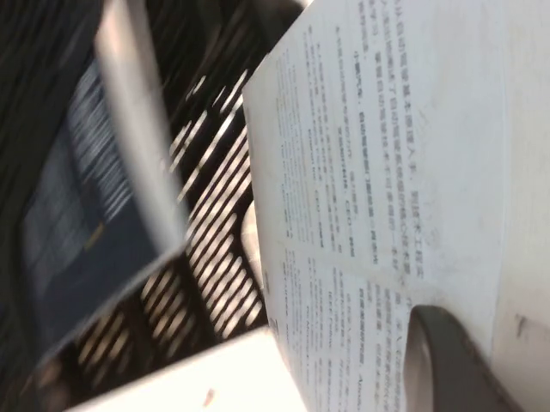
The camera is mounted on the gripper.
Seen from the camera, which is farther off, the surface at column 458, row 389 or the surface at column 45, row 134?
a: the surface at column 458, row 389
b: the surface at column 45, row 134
b: the surface at column 45, row 134
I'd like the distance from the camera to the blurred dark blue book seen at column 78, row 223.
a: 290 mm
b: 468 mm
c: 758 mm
a: 290 mm
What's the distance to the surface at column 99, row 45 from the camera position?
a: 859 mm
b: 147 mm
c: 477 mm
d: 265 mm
d: 265 mm
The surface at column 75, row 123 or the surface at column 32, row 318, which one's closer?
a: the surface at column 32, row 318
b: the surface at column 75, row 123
b: the surface at column 75, row 123
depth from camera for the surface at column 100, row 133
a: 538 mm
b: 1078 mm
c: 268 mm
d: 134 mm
c: 268 mm
